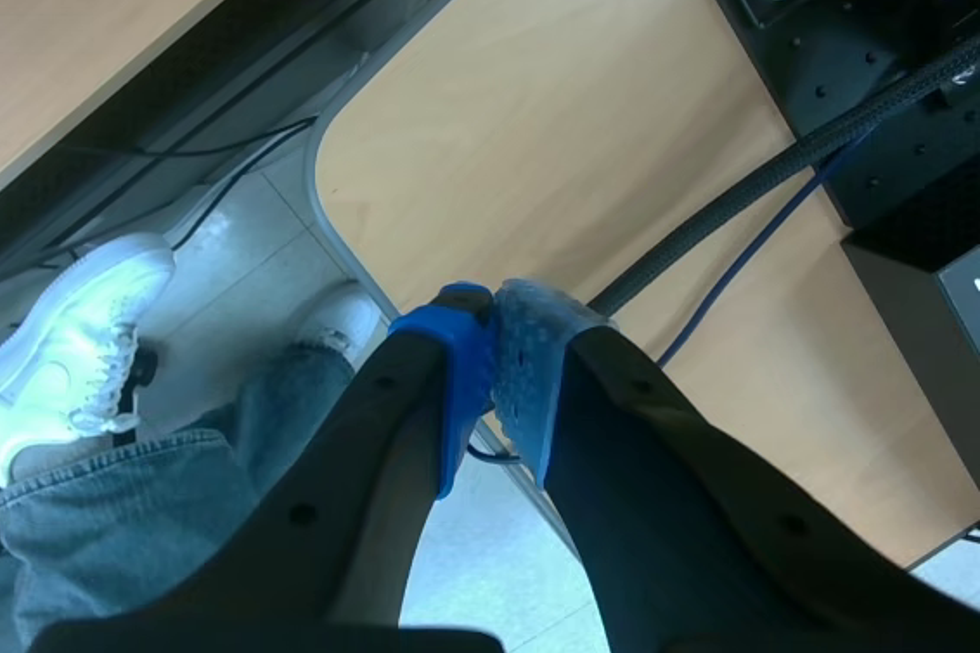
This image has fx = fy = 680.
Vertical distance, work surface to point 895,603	33.3 cm.
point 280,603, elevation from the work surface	33.5 cm.
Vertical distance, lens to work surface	38.3 cm.
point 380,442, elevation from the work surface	31.2 cm.
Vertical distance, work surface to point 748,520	32.4 cm.
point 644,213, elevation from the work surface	0.0 cm.
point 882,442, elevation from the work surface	0.0 cm.
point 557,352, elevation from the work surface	28.4 cm.
